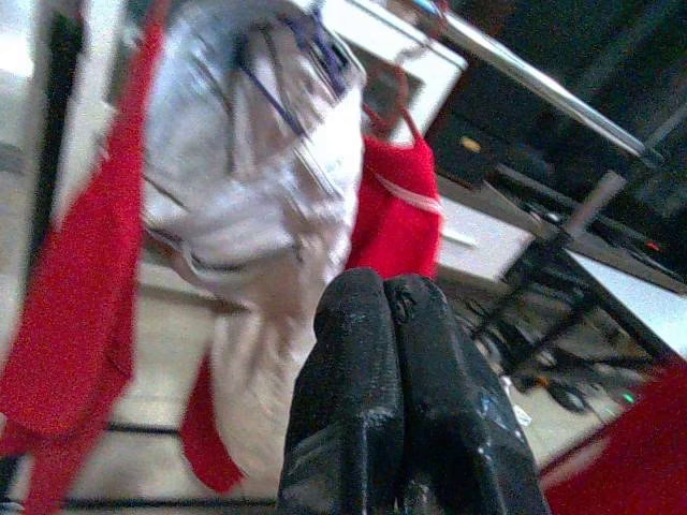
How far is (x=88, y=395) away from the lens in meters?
0.37

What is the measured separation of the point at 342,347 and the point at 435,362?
1.4 centimetres

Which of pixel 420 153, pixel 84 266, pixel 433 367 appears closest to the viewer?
pixel 433 367

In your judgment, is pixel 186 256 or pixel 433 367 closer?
pixel 433 367

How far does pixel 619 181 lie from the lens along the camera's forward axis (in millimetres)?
765

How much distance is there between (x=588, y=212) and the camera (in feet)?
2.62

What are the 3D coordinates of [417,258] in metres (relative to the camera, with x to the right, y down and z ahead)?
(0.068, 0.001, 0.433)

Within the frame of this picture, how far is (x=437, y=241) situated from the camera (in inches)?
16.97

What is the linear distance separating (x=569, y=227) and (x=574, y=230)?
1.1 centimetres

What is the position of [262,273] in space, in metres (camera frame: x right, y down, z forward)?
(-0.090, 0.016, 0.455)

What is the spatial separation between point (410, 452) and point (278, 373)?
1.345 feet

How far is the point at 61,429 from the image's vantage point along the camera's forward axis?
1.232 ft

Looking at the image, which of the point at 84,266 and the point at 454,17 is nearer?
the point at 84,266

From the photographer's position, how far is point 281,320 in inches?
18.86

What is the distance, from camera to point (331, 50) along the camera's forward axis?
1.422 feet

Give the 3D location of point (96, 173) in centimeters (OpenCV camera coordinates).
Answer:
(-18.3, -6.1, 31.4)

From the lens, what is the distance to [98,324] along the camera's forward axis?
0.35m

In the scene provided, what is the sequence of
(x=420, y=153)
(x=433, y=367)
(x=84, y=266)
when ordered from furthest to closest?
(x=420, y=153) → (x=84, y=266) → (x=433, y=367)

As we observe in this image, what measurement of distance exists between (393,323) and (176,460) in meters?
0.99

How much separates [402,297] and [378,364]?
21mm

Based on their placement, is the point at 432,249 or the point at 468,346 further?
the point at 432,249

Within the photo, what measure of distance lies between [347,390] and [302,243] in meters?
0.35

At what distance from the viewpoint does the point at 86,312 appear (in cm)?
33.9
